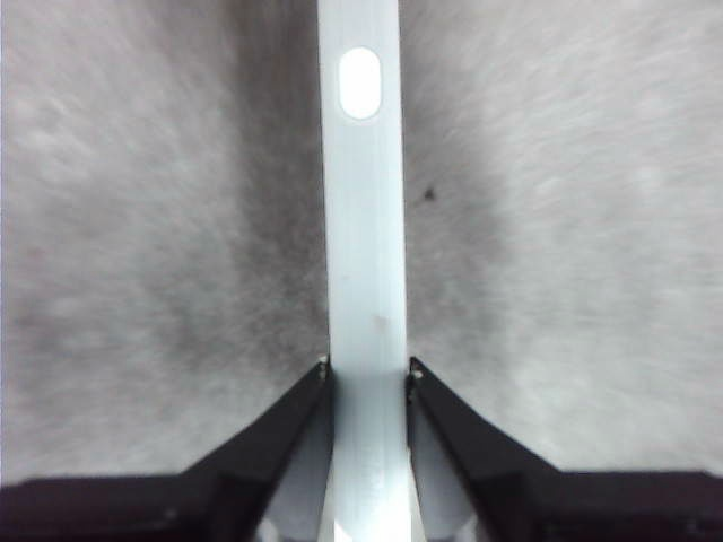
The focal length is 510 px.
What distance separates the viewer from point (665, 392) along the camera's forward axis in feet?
0.51

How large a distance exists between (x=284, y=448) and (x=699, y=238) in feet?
0.45

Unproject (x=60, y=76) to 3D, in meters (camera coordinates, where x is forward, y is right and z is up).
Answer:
(0.142, -0.086, 0.054)

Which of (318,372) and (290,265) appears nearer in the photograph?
(318,372)

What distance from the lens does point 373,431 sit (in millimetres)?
114

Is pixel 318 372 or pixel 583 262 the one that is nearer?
pixel 318 372

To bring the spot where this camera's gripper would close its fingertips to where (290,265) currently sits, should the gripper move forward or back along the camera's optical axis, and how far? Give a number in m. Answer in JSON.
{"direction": "forward", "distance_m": 0.024}

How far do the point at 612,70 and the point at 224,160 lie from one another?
4.58 inches

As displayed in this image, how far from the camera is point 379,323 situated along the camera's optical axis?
0.371 ft

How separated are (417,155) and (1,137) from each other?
0.12m

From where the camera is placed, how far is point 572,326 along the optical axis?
15.2cm

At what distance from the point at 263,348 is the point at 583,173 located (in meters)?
0.11

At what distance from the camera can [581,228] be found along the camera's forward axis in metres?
0.15

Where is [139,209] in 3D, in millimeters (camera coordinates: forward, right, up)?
(144, -65, 18)

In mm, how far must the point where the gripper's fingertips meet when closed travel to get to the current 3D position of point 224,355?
49

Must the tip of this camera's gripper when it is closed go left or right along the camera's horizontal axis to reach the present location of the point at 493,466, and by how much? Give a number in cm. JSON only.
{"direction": "right", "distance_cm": 1.8}

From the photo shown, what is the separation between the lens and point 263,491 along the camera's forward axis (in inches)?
2.91

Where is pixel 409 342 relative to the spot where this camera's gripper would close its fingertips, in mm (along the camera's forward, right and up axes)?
(25, 10, 9)

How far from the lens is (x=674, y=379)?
0.15 m

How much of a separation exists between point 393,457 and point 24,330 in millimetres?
108

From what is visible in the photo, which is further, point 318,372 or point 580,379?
point 580,379

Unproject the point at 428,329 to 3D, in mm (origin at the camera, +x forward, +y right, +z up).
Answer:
(148, 17, -17)

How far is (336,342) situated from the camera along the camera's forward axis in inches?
4.53

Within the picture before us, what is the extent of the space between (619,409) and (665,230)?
5.5 cm

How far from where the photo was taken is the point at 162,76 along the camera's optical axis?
144 mm
